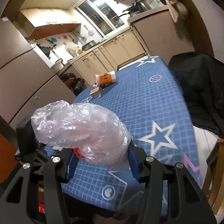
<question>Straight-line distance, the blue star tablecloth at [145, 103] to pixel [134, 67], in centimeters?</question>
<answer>29.2 cm</answer>
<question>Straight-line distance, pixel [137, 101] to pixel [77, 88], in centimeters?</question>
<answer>102.3 cm</answer>
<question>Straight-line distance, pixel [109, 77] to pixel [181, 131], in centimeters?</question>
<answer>36.5 cm</answer>
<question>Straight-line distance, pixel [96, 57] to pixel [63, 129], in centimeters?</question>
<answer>186.2 cm</answer>
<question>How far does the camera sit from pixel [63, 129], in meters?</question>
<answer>0.082 m</answer>
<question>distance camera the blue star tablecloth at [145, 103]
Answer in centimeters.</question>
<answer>24.9 cm</answer>
